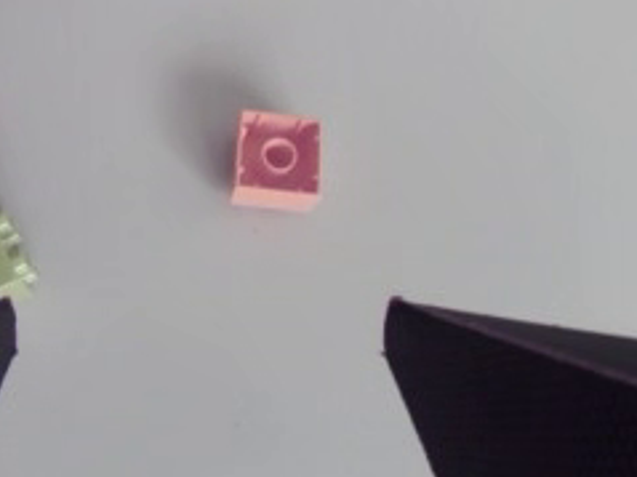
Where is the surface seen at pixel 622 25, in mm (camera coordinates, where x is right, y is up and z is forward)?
(192, 121, 324)

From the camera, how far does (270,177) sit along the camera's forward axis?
222 millimetres

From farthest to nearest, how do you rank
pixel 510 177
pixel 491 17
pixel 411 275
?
pixel 491 17, pixel 510 177, pixel 411 275

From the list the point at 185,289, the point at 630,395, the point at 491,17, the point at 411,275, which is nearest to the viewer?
the point at 630,395

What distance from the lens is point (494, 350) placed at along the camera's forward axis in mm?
77

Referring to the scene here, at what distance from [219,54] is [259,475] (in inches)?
6.79

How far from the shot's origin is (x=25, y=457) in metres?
0.19

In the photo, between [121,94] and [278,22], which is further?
[278,22]

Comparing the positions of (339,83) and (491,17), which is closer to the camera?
(339,83)

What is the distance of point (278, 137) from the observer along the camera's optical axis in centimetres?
22.8

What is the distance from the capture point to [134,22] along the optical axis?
0.24 m

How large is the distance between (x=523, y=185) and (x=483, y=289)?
0.06 meters

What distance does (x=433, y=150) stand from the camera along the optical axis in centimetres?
26.4

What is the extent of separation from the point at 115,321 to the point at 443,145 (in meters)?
0.16

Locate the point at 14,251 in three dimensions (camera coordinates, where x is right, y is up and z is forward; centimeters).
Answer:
(-10.1, -0.7, 18.6)

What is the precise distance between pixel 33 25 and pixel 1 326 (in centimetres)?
18.9

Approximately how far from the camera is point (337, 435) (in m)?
0.22

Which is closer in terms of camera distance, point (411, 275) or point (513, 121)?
point (411, 275)

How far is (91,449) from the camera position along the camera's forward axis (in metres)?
0.20

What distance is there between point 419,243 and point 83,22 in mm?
173

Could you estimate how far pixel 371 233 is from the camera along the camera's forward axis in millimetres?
247

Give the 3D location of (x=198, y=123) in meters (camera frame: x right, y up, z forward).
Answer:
(-0.048, 0.046, 0.239)

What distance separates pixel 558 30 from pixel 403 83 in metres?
0.11
